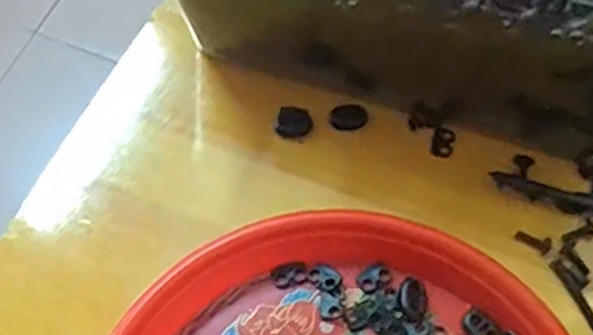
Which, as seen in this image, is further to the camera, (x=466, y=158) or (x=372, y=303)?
(x=466, y=158)

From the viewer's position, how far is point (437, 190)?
15.65 inches

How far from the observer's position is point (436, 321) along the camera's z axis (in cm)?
35.2

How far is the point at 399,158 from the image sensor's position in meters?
0.408

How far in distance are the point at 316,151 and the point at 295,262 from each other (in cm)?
7.6

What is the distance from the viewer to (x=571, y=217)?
38.1 centimetres

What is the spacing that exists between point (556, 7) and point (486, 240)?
0.411ft

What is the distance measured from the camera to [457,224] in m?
0.386

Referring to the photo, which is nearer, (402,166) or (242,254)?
(242,254)

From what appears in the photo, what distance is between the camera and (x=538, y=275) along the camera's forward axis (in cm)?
36.8

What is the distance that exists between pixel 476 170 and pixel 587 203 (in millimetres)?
61

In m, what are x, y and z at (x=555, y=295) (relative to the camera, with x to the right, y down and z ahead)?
(0.133, 0.066, 0.363)

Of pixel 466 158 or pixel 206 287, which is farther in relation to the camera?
pixel 466 158

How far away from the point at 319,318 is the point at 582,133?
0.593 feet

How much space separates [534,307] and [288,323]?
121mm

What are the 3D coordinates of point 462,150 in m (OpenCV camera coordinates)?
(0.095, -0.010, 0.405)

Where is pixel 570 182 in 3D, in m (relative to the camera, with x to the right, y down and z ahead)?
(0.152, 0.008, 0.391)

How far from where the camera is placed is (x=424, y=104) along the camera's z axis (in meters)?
0.416

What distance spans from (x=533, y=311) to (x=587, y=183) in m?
0.092

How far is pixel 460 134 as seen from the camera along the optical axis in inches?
16.13

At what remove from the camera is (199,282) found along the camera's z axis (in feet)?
1.151
